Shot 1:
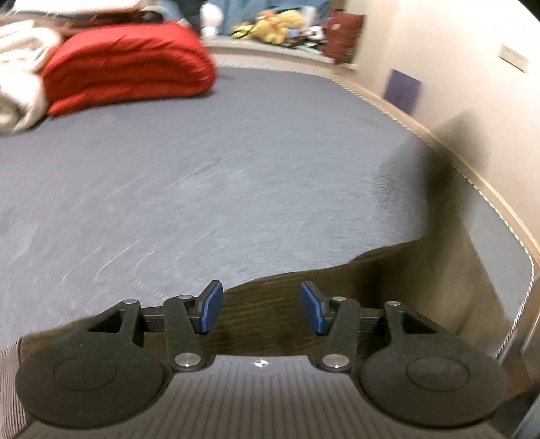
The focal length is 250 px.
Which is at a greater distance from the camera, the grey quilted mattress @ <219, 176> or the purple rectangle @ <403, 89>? The purple rectangle.
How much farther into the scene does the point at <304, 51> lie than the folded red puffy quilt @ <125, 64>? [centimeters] About 68.0 cm.
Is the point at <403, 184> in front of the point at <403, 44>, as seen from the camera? Yes.
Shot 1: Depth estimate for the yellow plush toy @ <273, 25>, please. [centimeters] About 116.3 cm.
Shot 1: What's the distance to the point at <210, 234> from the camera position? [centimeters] About 34.0 cm.
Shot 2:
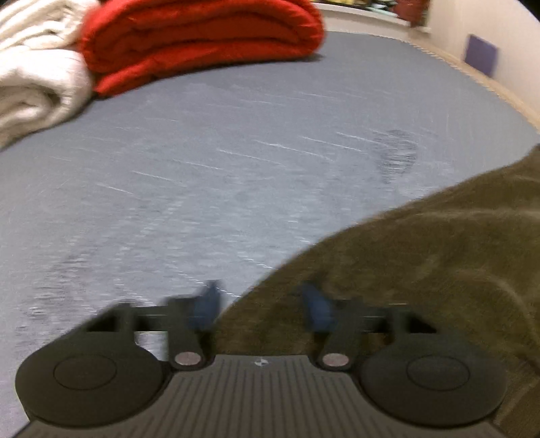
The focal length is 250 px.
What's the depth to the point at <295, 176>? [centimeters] About 25.7 cm.
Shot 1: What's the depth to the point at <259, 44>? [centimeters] About 110.1 cm.
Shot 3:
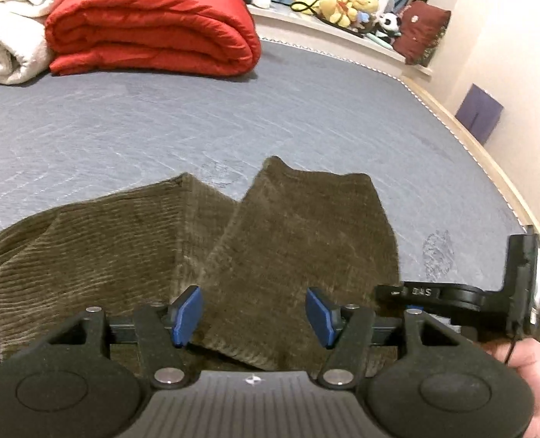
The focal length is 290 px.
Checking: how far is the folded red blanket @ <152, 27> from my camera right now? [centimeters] About 53.4 cm.
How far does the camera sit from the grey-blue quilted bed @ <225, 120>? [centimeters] About 54.8 cm.
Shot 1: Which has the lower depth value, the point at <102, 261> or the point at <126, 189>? The point at <102, 261>.
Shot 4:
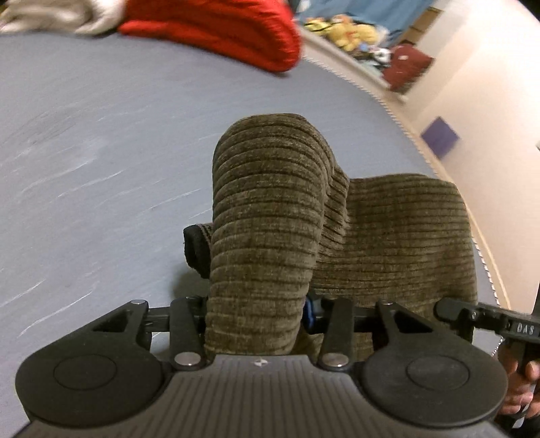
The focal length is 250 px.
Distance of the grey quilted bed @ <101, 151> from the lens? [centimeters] About 26.7 cm.
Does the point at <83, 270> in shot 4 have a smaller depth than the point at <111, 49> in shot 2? Yes.
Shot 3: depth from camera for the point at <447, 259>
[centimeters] About 44.7 cm.
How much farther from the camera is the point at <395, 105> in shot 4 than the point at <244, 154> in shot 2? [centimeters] 111.3 cm.
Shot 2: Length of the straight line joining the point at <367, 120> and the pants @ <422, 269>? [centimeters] About 27.4 cm.
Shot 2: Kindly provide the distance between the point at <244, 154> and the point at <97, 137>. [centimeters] About 27.6 cm.
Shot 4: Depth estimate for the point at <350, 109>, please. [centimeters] About 85.6 cm.
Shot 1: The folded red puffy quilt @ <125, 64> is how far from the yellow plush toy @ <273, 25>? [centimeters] About 107.8 cm.
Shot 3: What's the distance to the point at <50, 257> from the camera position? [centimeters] About 24.7 cm.
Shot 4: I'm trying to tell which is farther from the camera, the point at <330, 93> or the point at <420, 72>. The point at <420, 72>.
